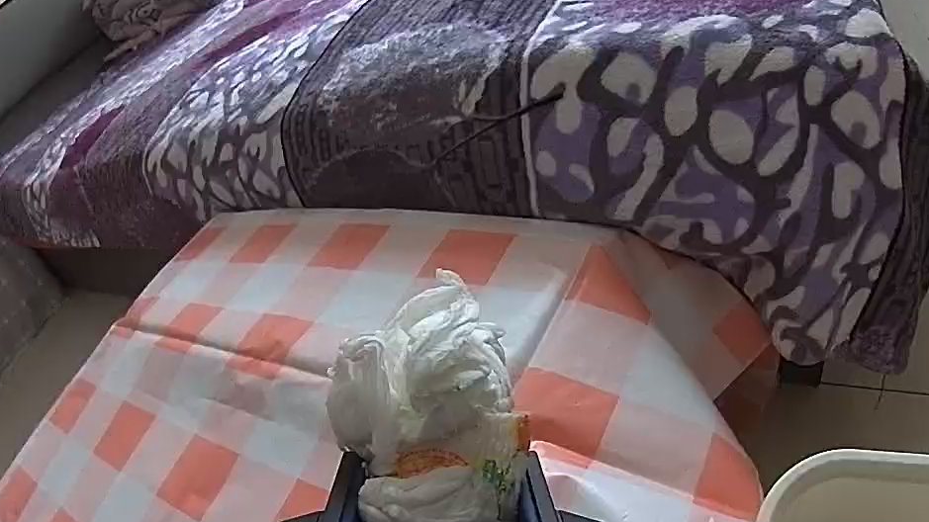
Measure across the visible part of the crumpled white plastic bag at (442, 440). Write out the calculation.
Actual size ≈ 3.2 cm
Edge pixels: (359, 455), (524, 427)
Size in pixels = √((524 − 359)² + (455 − 427)²) = 167 px
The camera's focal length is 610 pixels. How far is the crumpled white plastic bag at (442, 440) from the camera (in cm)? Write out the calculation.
Distance from the camera = focal length × actual size ÷ size in pixels = 610 × 3.2 ÷ 167 = 11.7 cm
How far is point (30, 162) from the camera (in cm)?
112.3
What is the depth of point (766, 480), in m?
0.502
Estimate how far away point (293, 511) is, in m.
0.349
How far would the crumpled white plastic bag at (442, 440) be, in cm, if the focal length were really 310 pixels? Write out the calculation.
Distance from the camera = focal length × actual size ÷ size in pixels = 310 × 3.2 ÷ 167 = 5.9 cm
